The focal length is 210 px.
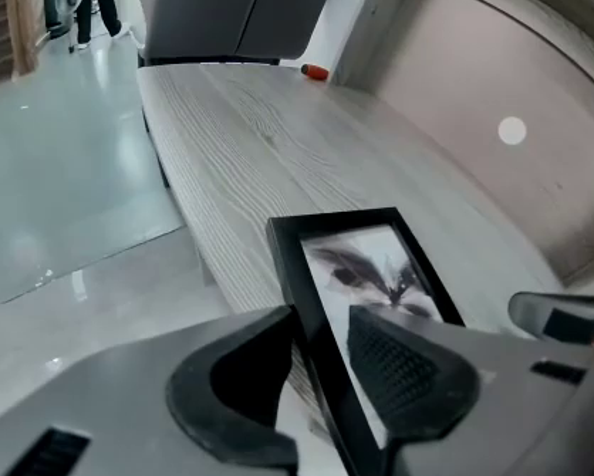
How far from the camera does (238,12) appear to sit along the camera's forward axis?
26.0 cm

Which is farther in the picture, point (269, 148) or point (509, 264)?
point (509, 264)

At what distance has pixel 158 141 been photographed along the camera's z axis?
6.03 inches

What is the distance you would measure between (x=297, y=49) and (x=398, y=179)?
462mm

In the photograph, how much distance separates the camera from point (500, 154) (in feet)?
0.89

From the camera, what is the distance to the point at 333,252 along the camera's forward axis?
13.8 cm

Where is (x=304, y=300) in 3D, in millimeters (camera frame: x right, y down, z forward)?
(4, 35, 120)

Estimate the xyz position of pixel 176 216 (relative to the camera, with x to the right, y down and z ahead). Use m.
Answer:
(-0.374, -0.057, 0.629)

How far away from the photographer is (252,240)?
0.443ft

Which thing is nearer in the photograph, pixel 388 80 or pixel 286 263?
pixel 286 263

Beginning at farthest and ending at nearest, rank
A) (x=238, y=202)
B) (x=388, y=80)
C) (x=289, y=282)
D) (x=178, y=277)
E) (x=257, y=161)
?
(x=178, y=277) > (x=388, y=80) > (x=257, y=161) > (x=238, y=202) > (x=289, y=282)

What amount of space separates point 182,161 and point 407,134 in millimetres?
352

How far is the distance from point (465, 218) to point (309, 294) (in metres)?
0.24

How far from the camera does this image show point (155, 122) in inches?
6.41

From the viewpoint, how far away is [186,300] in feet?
2.04

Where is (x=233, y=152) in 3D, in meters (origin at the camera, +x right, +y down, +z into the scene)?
(-0.055, -0.071, 0.171)

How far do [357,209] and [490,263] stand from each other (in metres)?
0.18

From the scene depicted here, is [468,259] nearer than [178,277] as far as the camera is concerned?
Yes

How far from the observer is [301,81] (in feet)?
1.01

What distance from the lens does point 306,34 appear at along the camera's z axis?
0.38m

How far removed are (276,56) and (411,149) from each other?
40.9cm

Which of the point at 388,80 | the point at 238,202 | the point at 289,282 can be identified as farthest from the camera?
the point at 388,80

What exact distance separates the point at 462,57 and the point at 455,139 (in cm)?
16.0
